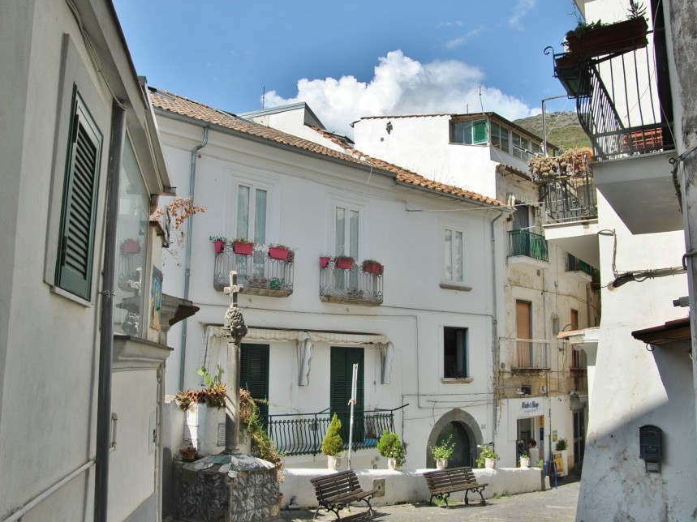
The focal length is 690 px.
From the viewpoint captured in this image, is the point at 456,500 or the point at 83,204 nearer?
the point at 83,204

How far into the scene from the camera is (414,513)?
14139 mm

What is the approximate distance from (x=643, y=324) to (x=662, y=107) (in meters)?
3.63

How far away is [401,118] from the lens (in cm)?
2541

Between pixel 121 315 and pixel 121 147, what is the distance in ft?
4.71

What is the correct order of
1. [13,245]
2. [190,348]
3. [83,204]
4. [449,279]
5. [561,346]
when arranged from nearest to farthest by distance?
1. [13,245]
2. [83,204]
3. [190,348]
4. [449,279]
5. [561,346]

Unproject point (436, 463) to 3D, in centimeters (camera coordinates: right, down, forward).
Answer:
(243, 561, 1896)

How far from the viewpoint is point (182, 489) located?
10856 mm

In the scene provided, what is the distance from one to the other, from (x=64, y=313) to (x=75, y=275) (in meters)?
0.29

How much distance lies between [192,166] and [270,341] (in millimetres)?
4494

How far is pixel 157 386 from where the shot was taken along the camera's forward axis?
8.30m

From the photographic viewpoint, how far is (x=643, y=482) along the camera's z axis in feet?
28.0

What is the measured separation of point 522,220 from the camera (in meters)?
24.3

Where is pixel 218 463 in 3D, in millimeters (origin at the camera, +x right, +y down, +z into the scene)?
(-2008, 3132, 10630)

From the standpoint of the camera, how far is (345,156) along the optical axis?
1945 centimetres

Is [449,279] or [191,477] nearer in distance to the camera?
[191,477]

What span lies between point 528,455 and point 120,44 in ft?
66.2

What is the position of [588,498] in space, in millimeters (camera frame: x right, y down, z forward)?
(3154, 3126, 8956)

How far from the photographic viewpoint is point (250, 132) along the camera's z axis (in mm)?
16928

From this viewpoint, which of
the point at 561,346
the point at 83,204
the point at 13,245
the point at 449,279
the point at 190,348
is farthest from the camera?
the point at 561,346

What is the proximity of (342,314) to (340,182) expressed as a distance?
3.61 metres

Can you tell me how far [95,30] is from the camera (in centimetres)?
406

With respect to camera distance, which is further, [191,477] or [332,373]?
[332,373]
